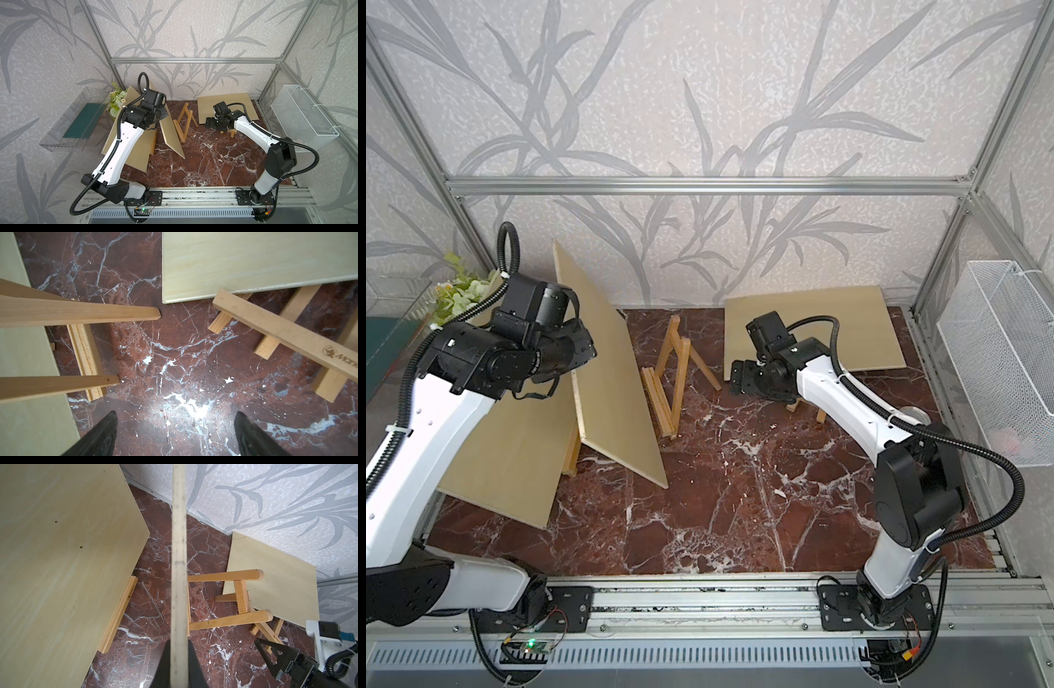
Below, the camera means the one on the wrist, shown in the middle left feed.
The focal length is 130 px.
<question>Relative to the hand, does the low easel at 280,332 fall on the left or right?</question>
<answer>right</answer>
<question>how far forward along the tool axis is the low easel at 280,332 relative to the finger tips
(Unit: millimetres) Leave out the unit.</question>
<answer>78</answer>
